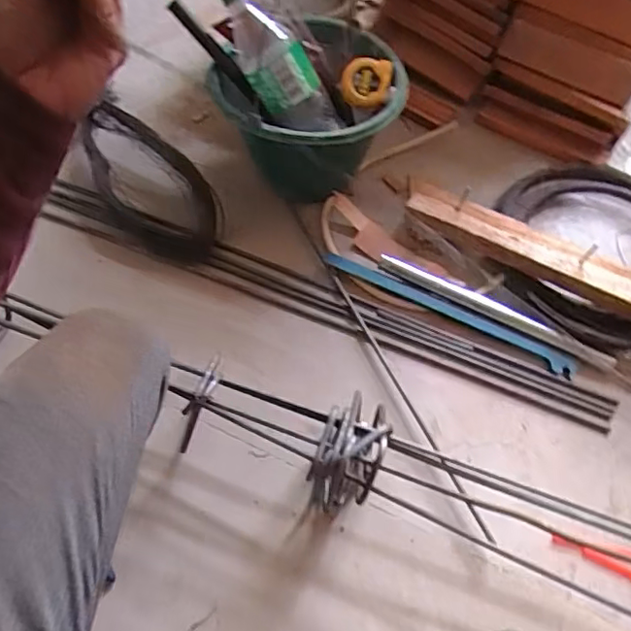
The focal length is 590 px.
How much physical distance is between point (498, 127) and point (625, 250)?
293 millimetres

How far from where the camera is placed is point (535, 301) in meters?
0.836

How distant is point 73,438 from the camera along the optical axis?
18.58 inches

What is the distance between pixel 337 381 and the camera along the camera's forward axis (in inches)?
31.35

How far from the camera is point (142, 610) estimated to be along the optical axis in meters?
0.657

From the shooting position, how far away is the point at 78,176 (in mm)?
875

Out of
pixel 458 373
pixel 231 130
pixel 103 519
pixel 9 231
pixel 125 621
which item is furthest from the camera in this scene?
pixel 231 130

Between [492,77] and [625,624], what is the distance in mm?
828

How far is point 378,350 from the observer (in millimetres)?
813

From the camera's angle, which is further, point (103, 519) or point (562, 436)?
point (562, 436)

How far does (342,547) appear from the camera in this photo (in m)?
0.692

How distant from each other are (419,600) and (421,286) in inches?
15.95

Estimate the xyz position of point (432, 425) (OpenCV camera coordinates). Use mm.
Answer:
(154, 145, 775)

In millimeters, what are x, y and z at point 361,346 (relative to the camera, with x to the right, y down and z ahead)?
(64, 42, 820)

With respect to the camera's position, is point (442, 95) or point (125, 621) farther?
point (442, 95)

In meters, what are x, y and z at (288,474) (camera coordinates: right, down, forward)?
(-0.033, 0.197, 0.732)

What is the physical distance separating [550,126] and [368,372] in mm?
546

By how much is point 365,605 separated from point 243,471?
0.209 metres

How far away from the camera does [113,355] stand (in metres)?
0.518

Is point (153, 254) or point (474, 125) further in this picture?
point (474, 125)

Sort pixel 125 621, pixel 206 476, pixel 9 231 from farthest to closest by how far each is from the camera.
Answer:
pixel 206 476
pixel 125 621
pixel 9 231

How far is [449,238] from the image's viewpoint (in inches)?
34.37

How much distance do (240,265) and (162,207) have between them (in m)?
0.149
